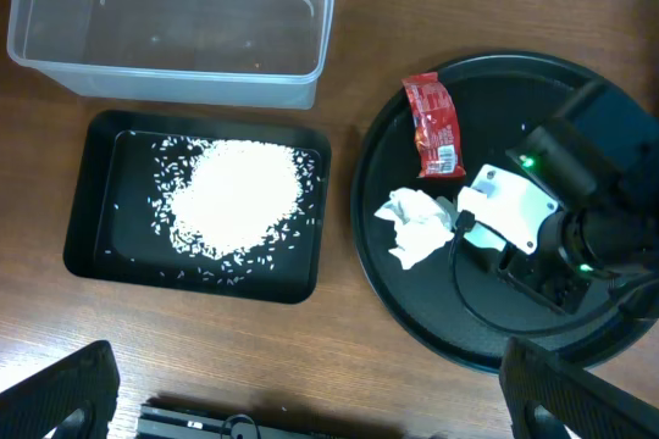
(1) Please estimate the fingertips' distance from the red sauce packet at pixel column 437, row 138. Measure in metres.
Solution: 0.383 metres
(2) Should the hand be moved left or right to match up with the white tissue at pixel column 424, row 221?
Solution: right
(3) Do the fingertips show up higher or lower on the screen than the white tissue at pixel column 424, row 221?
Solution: lower
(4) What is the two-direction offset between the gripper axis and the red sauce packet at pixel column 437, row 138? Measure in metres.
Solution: 0.136 metres to the right, then 0.038 metres down
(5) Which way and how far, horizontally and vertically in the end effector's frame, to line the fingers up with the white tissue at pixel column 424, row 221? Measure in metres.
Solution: 0.120 metres to the right, then 0.117 metres down
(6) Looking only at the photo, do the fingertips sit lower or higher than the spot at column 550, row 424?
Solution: higher
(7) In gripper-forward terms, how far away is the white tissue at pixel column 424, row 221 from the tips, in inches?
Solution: 12.3 inches
